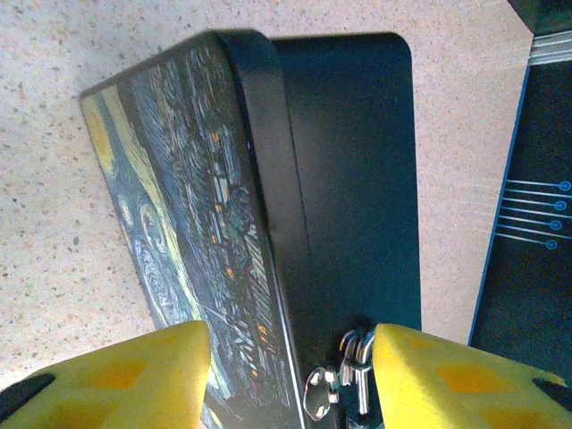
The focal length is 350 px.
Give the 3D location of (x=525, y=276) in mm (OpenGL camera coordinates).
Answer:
(466, -121, -668)

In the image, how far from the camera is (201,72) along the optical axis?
9.8 cm

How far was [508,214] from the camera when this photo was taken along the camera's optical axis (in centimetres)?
69.6

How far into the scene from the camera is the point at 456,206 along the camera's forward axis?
565mm

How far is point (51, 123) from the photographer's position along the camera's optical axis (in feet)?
0.685

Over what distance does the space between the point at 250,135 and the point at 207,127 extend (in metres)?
0.019

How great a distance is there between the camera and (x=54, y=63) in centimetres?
20.5

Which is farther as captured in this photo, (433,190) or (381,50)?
(433,190)

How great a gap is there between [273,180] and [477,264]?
2.250 feet

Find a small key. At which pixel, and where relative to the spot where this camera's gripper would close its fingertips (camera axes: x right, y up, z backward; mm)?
(317, 394), offset (10, -32, -35)

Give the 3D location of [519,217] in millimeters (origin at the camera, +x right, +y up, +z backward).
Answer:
(463, -7, -683)

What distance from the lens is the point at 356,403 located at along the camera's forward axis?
0.142m

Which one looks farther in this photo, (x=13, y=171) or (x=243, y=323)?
(x=13, y=171)

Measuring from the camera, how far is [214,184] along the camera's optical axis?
11.5 cm

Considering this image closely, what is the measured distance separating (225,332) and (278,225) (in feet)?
0.240

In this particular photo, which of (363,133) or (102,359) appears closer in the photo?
(102,359)

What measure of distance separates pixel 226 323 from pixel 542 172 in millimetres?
737

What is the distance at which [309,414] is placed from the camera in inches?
4.99
